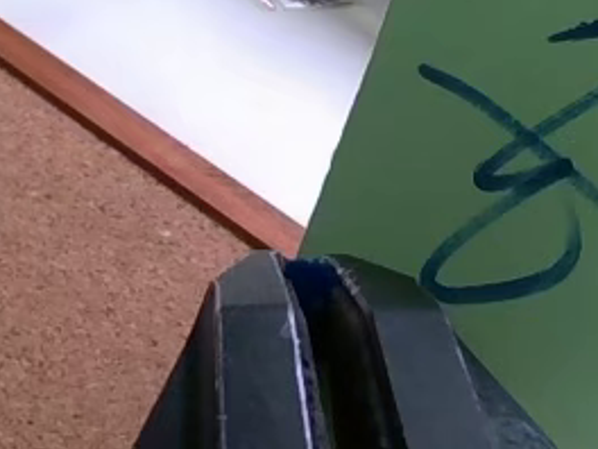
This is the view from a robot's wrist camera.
Out of the green note seen at 553,159 and the spot at 5,286, closest to the camera is the green note seen at 553,159.
The spot at 10,193 lies at a distance from the spot at 21,411 of about 8.1cm.
In this photo, of the spot at 1,445 and the spot at 10,193, the more distant one is the spot at 10,193.
Of the spot at 21,411 and the spot at 567,218, the one in front from the camera's view is the spot at 567,218.
Measured from the camera, the spot at 458,354 is 7.7cm away.
